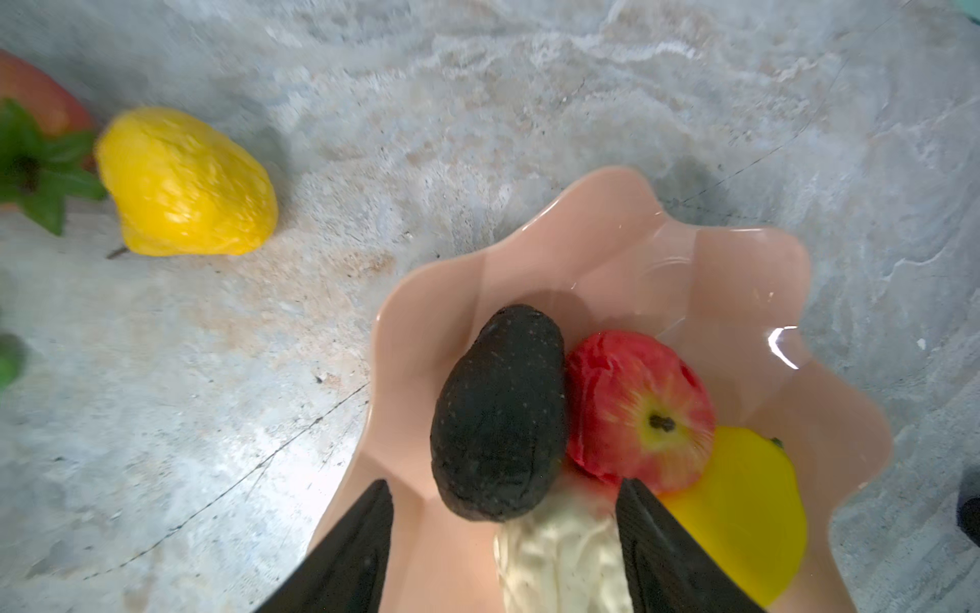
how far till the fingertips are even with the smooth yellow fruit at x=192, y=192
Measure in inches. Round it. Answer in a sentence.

In the pointing direction, the distance still to close between the jaws and the smooth yellow fruit at x=192, y=192 is 3 inches.

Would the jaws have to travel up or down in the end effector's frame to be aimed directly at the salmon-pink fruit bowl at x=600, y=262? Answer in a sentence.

In gripper coordinates, the vertical direction toward the salmon-pink fruit bowl at x=600, y=262 is up.

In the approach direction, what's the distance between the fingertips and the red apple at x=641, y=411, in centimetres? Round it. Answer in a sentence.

Along the gripper's pointing direction, the red apple at x=641, y=411 lies ahead of the fingertips by 4 centimetres.

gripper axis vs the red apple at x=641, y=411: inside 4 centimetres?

nope

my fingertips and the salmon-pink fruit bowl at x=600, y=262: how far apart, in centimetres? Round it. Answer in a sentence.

The gap between the jaw tips and the salmon-pink fruit bowl at x=600, y=262 is about 12 centimetres.

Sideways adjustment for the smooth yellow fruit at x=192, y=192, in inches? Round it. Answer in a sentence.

The arm's lateral step to align the jaws with the smooth yellow fruit at x=192, y=192 is 4 inches to the left.

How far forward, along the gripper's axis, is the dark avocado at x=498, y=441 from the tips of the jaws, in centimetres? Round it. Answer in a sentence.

In the pointing direction, the distance still to close between the jaws and the dark avocado at x=498, y=441 is 3 centimetres.

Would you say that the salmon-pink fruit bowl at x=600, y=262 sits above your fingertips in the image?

Yep.

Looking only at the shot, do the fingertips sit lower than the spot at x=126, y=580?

Nope.

